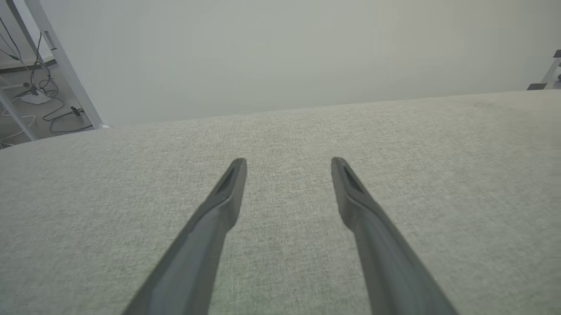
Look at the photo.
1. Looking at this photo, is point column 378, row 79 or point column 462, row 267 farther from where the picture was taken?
Of point column 378, row 79 and point column 462, row 267, the camera is farther from point column 378, row 79.
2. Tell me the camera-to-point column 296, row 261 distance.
Looking through the camera, point column 296, row 261 is about 11.4 centimeters away.
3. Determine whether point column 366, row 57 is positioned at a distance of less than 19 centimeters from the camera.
No
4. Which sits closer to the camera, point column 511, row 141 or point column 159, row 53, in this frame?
Between point column 511, row 141 and point column 159, row 53, the one closer to the camera is point column 511, row 141.
